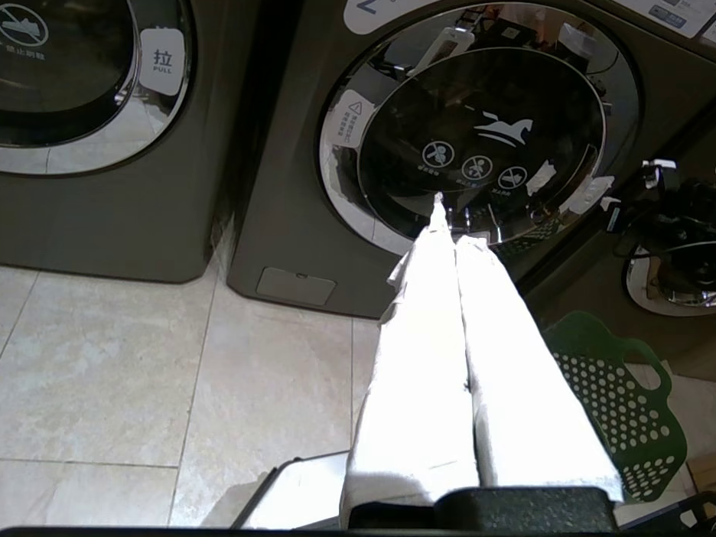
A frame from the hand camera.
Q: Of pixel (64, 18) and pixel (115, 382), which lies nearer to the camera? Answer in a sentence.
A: Pixel (64, 18) is closest.
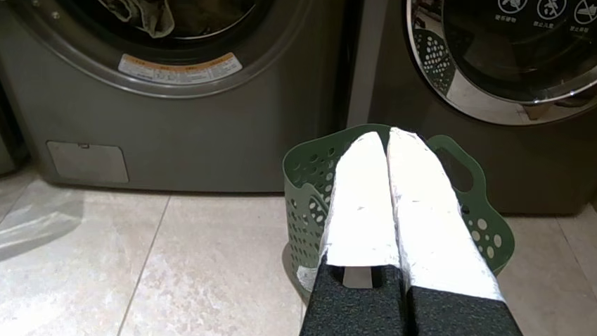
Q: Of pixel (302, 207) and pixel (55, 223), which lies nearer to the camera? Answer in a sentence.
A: Pixel (302, 207) is closest.
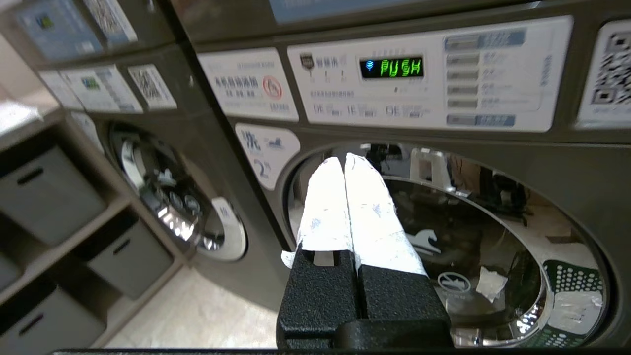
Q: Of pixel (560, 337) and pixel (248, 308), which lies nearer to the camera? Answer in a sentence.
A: Pixel (560, 337) is closest.
